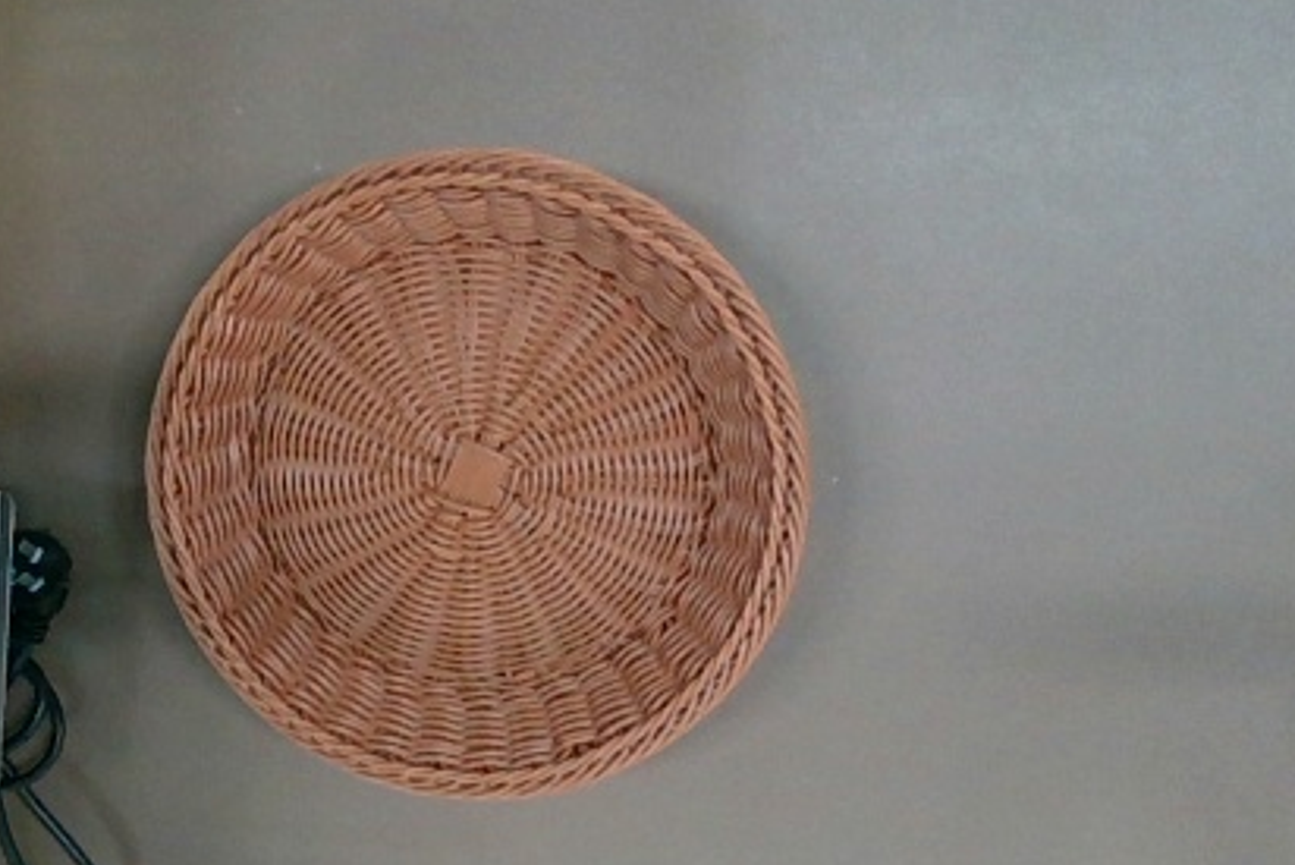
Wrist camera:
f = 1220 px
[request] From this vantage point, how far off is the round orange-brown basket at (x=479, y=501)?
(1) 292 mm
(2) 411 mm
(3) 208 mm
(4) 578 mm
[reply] (4) 578 mm
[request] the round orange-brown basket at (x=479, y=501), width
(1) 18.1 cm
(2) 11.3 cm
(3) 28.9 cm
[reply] (3) 28.9 cm
